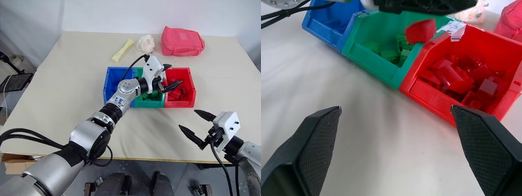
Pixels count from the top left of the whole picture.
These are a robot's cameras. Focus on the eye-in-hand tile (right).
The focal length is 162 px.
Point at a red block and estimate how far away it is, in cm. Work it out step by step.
Position in the image: (421, 30)
Edges: (405, 35), (435, 29)
Span in the image = √((435 − 405)² + (35 − 29)²) = 31 px
Actual span ≈ 4.0 cm
Distance = focal length × actual span ÷ span in the image = 162 × 4.0 ÷ 31 = 20.9 cm
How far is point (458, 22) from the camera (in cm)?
27.8
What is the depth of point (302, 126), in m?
0.07
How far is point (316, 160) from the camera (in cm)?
6.7
